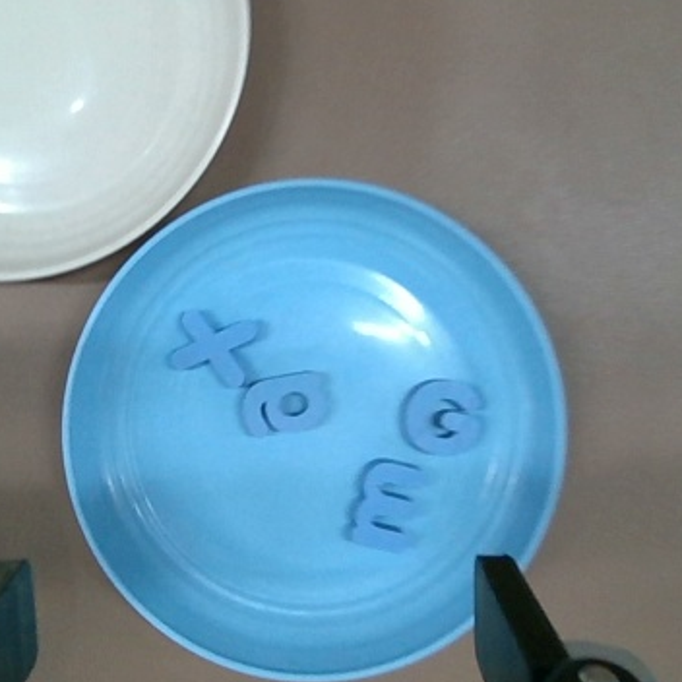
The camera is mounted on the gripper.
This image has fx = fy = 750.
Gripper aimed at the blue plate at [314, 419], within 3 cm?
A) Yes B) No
A
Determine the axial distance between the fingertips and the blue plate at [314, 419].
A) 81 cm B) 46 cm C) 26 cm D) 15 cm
D
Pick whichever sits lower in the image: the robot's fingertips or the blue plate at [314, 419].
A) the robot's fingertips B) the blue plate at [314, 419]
A
